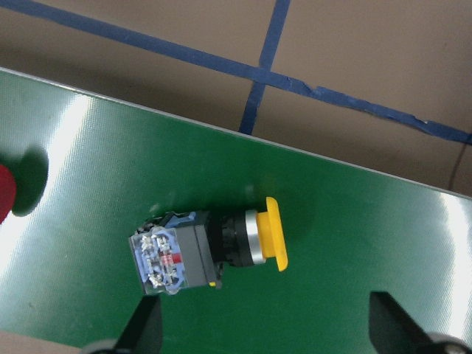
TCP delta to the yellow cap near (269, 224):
4 millimetres right, then 33 millimetres up, then 14 millimetres forward
